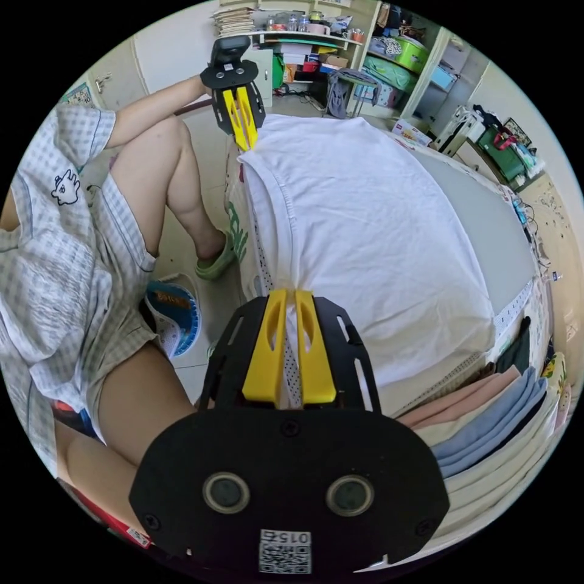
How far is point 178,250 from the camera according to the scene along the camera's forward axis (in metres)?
1.121

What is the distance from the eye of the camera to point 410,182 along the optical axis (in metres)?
0.383

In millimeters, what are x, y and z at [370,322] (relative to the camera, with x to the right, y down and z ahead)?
(142, 47, 295)

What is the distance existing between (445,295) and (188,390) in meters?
1.426

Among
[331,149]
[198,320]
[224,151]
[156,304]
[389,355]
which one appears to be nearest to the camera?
[389,355]

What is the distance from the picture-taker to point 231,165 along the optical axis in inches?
17.89

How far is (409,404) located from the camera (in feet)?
0.864

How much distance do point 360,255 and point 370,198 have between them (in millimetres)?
167

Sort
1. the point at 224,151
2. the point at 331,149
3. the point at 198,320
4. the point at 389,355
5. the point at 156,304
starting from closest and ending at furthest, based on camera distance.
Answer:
the point at 389,355
the point at 331,149
the point at 156,304
the point at 198,320
the point at 224,151

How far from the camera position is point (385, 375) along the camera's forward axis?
274 millimetres

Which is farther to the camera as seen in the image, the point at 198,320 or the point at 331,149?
the point at 198,320

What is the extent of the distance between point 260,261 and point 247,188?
0.204 meters

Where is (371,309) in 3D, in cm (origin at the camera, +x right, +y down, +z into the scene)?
(14.6, 2.3, 30.0)

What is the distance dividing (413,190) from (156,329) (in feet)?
3.340

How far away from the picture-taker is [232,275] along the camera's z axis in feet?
3.573

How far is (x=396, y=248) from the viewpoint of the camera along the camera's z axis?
32.9 centimetres

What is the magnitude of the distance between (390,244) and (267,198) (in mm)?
294

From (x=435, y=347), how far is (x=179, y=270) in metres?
1.424

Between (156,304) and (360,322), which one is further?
(156,304)

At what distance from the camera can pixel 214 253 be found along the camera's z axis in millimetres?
945

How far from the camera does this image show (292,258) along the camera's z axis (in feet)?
1.067

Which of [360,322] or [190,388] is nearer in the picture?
[360,322]

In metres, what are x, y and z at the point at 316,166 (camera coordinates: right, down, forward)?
(0.056, -0.330, 0.359)
